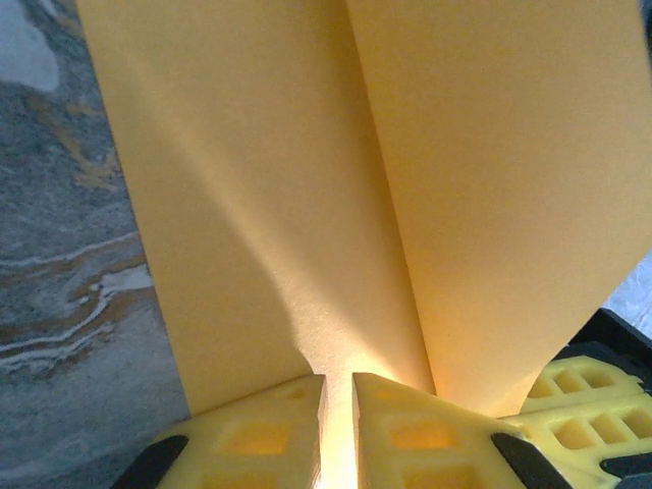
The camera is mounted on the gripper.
[INFO] estimated 3D distance, pixel [189, 449] to pixel [255, 178]: 1.7 inches
[INFO] range to pixel [360, 111]: 3.0 inches
[INFO] pixel [373, 86] camera depth: 2.9 inches
[INFO] direct distance pixel [360, 111]–pixel [268, 338]: 1.8 inches
[INFO] pixel [255, 178] camera distance: 2.6 inches
[INFO] sensor-to-pixel [363, 132] distance: 3.0 inches
